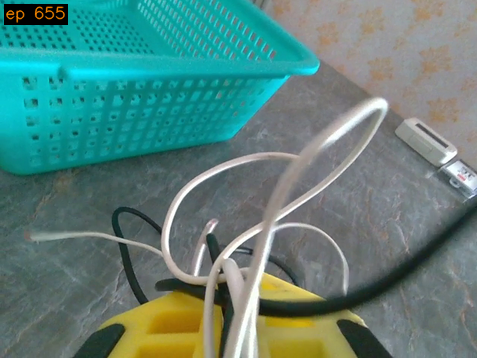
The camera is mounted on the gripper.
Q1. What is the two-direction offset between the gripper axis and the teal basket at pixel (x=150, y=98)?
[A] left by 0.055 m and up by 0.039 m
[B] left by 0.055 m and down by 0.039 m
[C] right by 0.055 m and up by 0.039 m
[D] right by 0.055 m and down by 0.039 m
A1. [A] left by 0.055 m and up by 0.039 m

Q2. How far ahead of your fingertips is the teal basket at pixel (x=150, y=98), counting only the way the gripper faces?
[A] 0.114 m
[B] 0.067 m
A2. [A] 0.114 m

